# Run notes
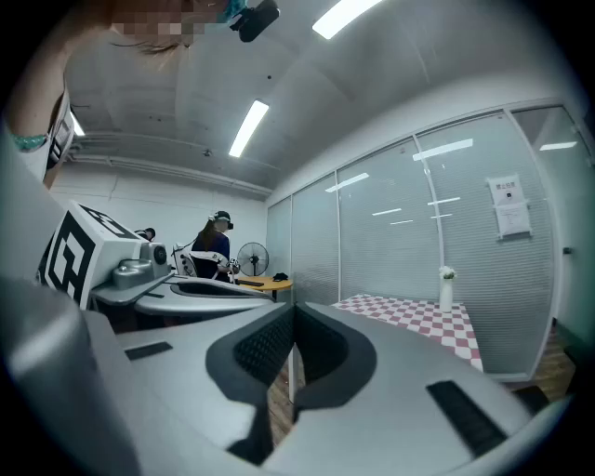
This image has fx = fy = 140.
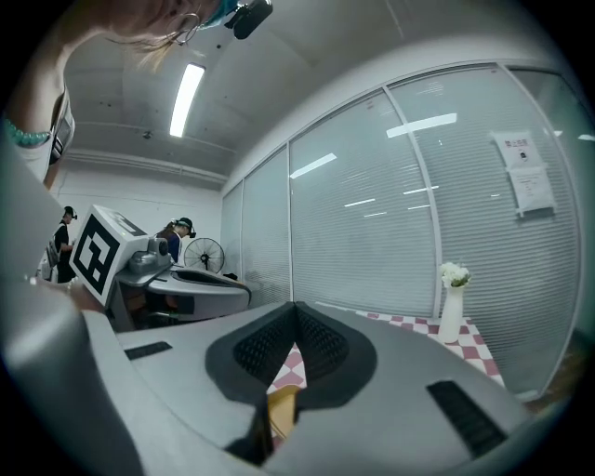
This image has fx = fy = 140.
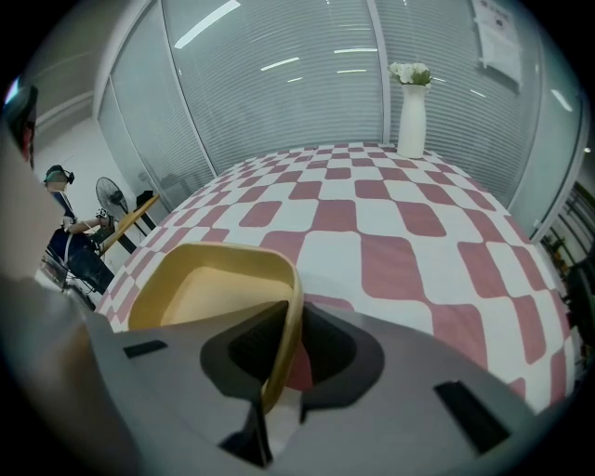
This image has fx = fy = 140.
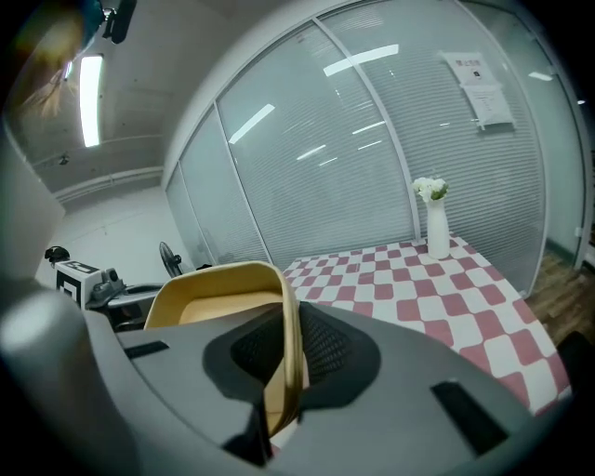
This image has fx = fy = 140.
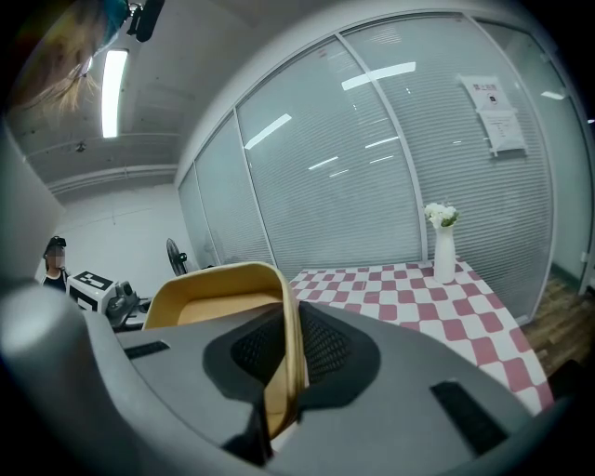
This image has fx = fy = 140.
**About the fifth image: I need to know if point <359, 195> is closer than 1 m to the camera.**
Yes

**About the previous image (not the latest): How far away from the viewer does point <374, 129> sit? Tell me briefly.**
0.57 m, roughly.

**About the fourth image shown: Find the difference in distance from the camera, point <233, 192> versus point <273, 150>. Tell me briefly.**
About 0.30 m.

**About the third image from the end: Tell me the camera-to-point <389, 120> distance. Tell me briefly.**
Point <389, 120> sits about 0.45 m away.

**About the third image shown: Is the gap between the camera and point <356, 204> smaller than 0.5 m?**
Yes

